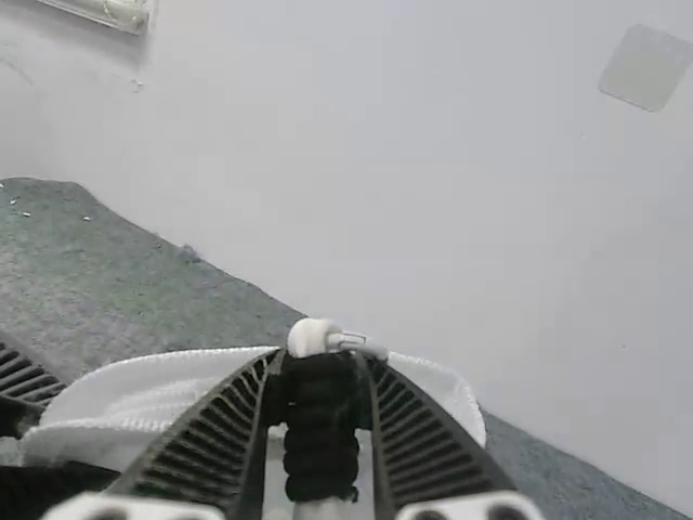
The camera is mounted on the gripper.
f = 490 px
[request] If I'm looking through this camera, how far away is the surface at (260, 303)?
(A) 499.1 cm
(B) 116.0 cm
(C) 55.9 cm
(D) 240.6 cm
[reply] C
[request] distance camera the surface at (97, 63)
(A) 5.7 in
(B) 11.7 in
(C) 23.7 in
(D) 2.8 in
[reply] C
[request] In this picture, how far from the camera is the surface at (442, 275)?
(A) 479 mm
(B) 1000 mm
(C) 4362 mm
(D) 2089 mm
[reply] A
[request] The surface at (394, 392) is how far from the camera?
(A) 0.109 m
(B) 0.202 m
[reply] A
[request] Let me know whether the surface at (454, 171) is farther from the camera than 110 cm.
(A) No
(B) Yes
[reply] A
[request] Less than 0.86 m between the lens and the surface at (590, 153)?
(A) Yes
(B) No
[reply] A
